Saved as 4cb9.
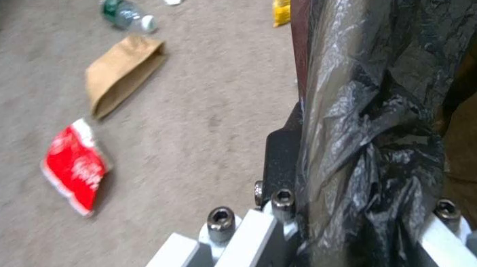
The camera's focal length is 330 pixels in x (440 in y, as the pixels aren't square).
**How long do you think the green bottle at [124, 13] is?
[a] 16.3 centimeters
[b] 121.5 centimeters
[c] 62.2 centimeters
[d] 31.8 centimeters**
[a] 16.3 centimeters

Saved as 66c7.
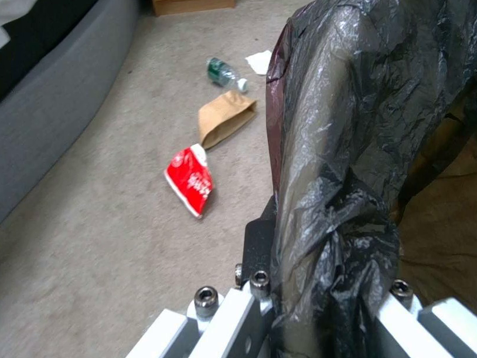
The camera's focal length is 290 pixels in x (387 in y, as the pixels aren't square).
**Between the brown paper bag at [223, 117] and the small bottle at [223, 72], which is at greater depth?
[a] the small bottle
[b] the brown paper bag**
[a] the small bottle

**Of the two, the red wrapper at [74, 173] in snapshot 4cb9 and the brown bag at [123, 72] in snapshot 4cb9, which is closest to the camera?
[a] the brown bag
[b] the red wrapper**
[b] the red wrapper

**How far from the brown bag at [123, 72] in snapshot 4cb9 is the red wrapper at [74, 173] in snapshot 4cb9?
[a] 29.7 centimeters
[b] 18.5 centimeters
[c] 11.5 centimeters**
[b] 18.5 centimeters

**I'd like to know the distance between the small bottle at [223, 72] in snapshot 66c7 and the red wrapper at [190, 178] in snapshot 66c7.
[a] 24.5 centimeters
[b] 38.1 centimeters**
[b] 38.1 centimeters

